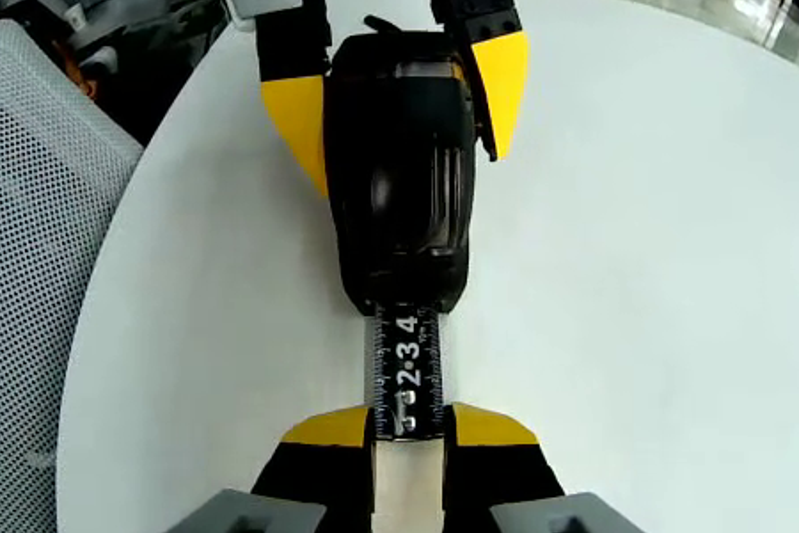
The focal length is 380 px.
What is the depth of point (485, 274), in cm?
15.8
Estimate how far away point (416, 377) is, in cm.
11.8
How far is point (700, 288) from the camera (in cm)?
14.2
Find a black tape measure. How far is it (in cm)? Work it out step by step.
Position in the image: (409, 354)
Opposite edges: (373, 372), (441, 372)
Span in pixels = 441 - 373 = 68 px
Actual span: about 2.3 cm
Distance from the camera = focal length * actual span / span in pixels = 380 * 2.3 / 68 = 12.9 cm
